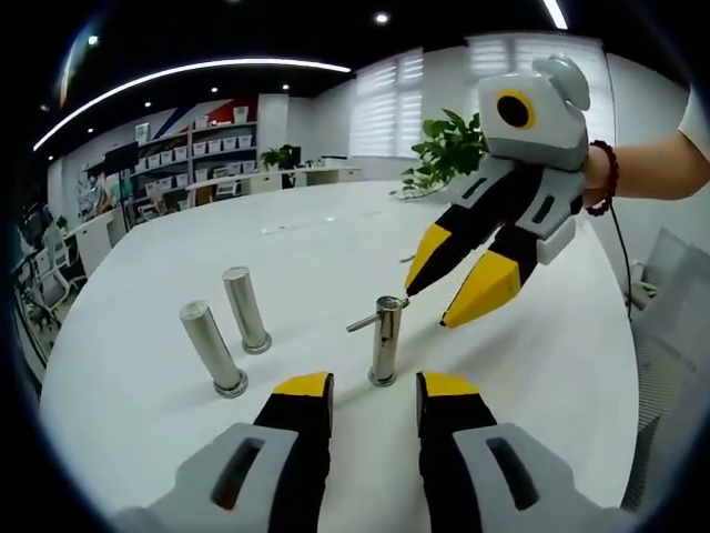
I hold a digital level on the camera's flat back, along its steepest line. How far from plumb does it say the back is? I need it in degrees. 26 deg.
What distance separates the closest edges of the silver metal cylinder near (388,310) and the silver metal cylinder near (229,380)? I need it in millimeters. 82 mm.
